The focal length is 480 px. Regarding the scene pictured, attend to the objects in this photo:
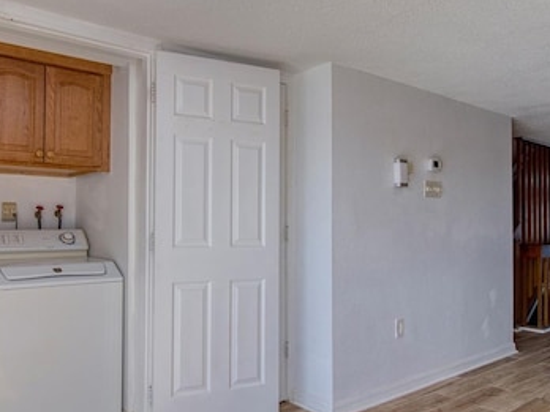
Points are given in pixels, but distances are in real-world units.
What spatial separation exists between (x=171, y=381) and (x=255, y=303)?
0.66m

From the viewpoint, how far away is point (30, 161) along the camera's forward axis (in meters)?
2.59

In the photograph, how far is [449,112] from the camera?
4.02m

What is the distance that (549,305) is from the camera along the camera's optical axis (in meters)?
5.95

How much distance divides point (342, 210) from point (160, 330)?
53.9 inches

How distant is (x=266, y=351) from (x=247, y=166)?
1125 mm

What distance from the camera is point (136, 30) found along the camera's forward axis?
2.47 meters

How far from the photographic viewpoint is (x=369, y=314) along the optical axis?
3.27 metres

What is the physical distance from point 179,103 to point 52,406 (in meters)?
1.78

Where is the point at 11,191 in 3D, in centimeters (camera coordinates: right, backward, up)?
(-175, -297, 10)

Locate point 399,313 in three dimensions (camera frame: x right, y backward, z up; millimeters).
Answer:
(855, -3487, -765)

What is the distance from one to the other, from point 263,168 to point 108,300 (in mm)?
1203

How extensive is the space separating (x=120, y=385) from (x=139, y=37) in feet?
6.50

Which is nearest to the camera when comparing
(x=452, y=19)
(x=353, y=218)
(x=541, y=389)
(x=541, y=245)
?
(x=452, y=19)

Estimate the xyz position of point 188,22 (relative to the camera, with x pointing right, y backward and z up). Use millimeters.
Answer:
(-443, -2386, 919)

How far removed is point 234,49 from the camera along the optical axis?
2.79 metres

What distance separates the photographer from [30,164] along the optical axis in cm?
261

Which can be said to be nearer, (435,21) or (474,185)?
(435,21)

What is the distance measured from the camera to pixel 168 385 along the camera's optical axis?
253 centimetres

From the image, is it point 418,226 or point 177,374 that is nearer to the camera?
point 177,374

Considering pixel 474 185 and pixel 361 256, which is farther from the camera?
pixel 474 185

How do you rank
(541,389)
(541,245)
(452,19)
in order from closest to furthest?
(452,19) → (541,389) → (541,245)

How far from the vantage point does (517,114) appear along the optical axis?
15.0 ft
